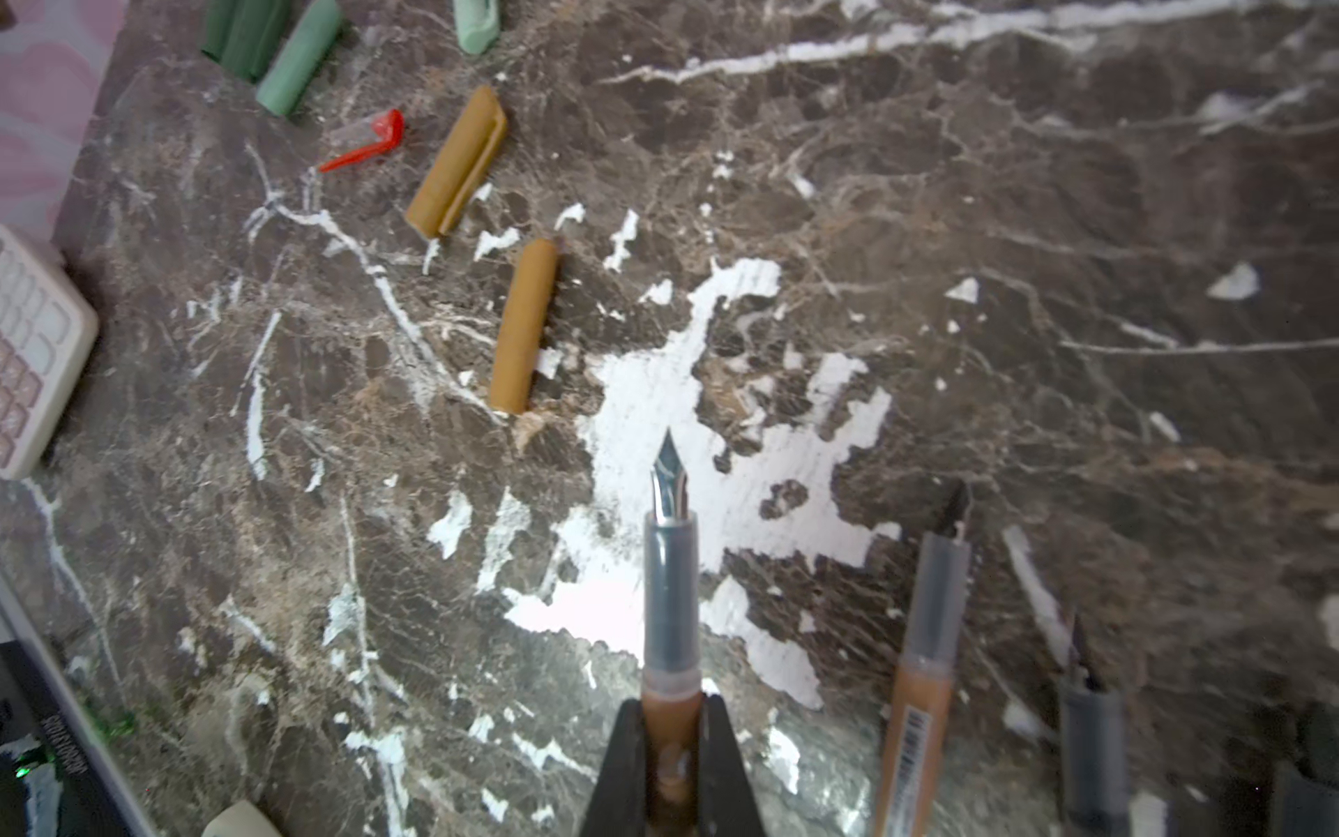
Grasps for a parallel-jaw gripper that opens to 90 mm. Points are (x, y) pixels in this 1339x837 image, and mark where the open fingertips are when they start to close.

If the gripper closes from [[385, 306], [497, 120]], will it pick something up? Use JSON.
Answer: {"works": false, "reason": "finger_hits_object"}

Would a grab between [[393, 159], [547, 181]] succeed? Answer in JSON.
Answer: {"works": false, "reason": "slips"}

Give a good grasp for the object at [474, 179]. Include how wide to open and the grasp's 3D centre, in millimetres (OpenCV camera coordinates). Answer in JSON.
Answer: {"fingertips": [[411, 264], [524, 70]], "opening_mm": 85, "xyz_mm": [-80, -94, 189]}

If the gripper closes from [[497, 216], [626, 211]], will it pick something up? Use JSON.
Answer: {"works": false, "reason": "misses"}

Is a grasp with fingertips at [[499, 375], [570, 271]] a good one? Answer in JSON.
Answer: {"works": false, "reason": "slips"}

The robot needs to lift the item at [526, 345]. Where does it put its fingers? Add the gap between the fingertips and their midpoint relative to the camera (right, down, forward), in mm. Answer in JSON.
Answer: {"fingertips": [[494, 324], [572, 339]], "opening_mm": 35, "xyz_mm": [-48, -30, 170]}

